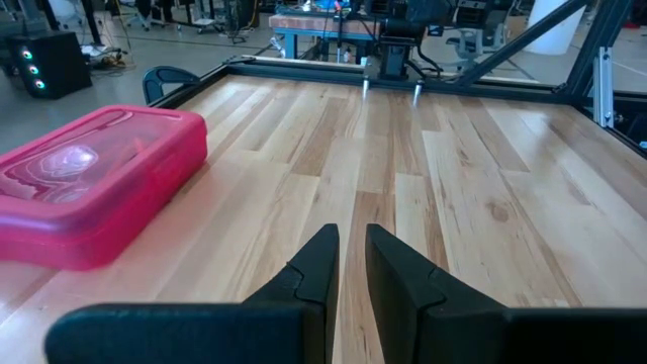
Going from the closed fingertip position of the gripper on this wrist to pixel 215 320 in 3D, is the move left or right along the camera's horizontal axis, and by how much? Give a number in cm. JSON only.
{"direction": "left", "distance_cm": 2.2}

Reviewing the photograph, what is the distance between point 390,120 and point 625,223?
327mm

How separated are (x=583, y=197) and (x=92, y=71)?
411.8 cm

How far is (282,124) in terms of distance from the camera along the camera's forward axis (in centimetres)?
51.3

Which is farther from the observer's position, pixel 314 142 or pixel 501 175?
pixel 314 142

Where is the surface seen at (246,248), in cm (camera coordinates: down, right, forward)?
(5.6, -7.0, 28.9)

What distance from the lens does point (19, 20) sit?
2.757 m

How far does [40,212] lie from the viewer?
0.234 meters

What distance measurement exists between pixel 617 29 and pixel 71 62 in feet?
11.899

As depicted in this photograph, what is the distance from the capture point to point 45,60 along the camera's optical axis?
103.88 inches

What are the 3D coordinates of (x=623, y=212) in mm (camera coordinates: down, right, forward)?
(31, 327, 356)

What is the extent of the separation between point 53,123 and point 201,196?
2702 millimetres

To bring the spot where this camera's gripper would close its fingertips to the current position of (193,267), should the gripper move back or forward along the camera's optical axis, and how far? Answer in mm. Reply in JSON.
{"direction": "forward", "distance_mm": 158}

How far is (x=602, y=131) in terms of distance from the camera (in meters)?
0.549

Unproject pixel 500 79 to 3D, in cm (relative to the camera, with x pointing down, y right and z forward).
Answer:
(-23.4, 38.9, 72.2)

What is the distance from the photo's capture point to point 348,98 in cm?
63.1

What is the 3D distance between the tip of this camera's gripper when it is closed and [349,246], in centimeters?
19.0

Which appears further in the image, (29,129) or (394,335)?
(29,129)

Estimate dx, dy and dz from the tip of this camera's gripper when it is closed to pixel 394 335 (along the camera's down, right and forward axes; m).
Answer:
(0.016, 0.006, -0.034)

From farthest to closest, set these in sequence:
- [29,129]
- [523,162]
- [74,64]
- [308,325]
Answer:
[74,64]
[29,129]
[523,162]
[308,325]

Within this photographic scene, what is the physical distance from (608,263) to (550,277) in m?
0.066

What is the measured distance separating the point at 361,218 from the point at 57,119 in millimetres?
2884

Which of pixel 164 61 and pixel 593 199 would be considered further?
pixel 164 61

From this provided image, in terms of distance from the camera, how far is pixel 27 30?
2.739 metres

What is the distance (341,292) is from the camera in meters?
0.254

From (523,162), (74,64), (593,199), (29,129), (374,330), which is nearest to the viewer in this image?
(374,330)

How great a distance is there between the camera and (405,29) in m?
0.626
